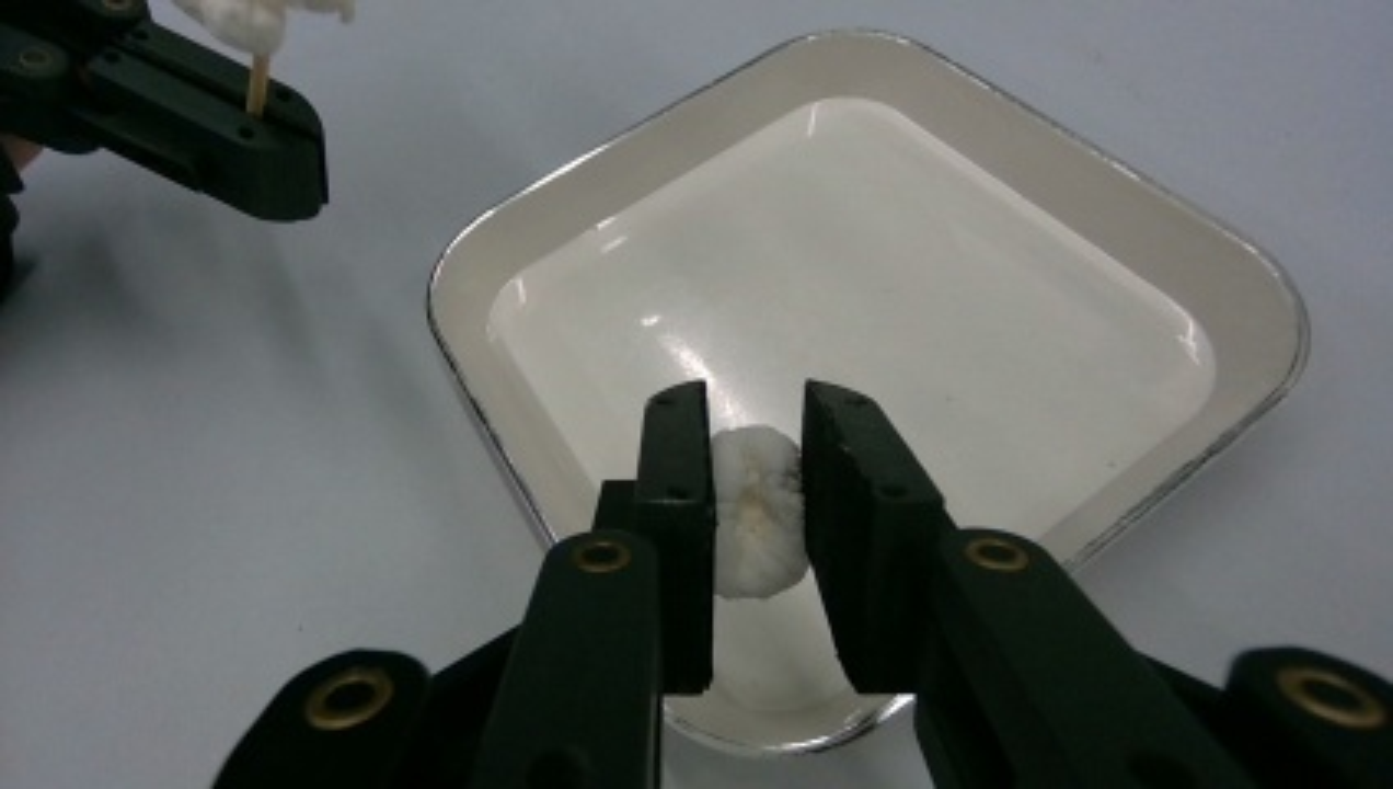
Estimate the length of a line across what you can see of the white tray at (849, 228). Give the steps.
Physical span: about 18.6 cm
Opposite edges: (439, 272), (1302, 315)
Span in pixels = sqrt((1302 - 439)^2 + (315 - 272)^2) = 864 px
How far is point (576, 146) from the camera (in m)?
0.225
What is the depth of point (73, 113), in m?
0.134
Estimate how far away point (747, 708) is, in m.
0.127
